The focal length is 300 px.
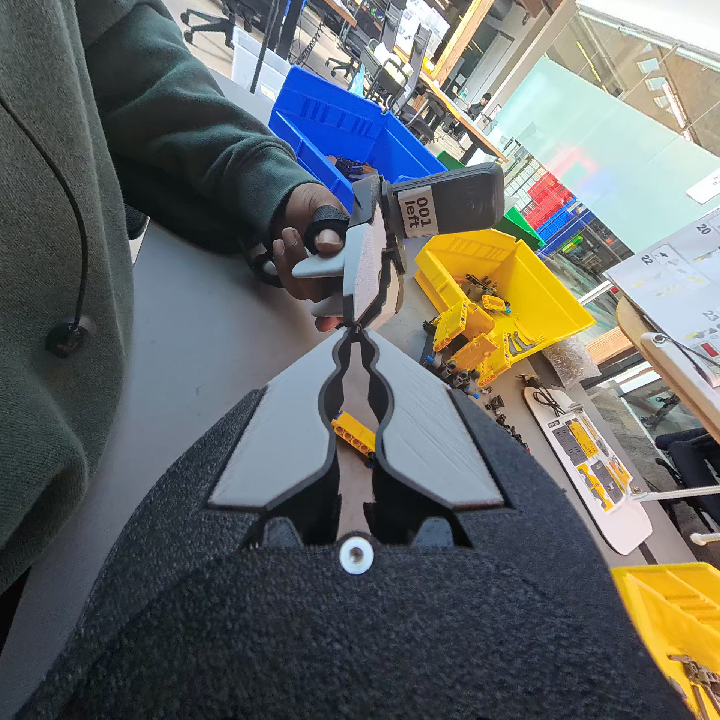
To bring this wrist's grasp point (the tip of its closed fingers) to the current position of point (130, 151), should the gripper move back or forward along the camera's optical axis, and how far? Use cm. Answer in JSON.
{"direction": "forward", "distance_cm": 10.1}

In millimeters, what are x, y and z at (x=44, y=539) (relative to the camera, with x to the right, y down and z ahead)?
(-126, 72, 121)

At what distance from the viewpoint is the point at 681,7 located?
3379 millimetres

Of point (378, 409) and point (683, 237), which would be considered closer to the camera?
point (378, 409)

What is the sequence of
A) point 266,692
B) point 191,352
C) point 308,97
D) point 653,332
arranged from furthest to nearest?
point 308,97, point 653,332, point 191,352, point 266,692

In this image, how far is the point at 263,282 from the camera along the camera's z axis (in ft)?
0.964

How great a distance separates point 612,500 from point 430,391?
0.471 meters

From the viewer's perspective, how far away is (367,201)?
0.186 meters

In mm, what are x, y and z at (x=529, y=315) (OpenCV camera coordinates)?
(341, -90, 609)

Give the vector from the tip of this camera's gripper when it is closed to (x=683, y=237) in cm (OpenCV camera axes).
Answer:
(41.0, -14.0, 23.0)

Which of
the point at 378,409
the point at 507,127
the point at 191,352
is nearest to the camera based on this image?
the point at 378,409

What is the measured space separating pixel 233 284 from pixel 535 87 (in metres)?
6.481

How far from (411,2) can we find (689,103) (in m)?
3.428

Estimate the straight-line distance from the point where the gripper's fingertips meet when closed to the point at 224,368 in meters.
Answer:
0.122

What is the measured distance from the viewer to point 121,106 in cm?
24.0

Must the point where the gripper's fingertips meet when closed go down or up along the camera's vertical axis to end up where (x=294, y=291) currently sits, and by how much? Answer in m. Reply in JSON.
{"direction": "up", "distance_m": 0.043}

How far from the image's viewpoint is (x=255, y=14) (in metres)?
2.341

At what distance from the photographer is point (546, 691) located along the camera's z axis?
38mm

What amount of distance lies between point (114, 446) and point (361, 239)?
0.575 ft

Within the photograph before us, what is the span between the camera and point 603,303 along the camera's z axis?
4780 millimetres

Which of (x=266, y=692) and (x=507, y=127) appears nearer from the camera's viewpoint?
(x=266, y=692)

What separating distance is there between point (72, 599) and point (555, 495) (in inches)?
7.35

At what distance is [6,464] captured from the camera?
9.8 centimetres

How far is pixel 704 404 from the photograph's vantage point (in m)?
0.320

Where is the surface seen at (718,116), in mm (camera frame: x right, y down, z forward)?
(3969, -2699, 3342)

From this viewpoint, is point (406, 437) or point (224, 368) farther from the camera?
point (224, 368)

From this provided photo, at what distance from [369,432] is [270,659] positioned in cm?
20.9
